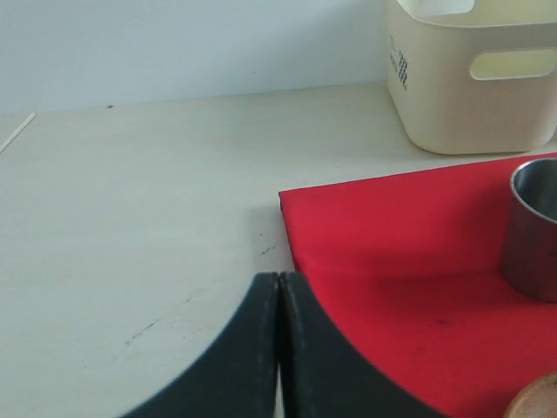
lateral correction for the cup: right
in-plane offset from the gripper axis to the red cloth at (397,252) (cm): 9.6 to the right; 9.9 down
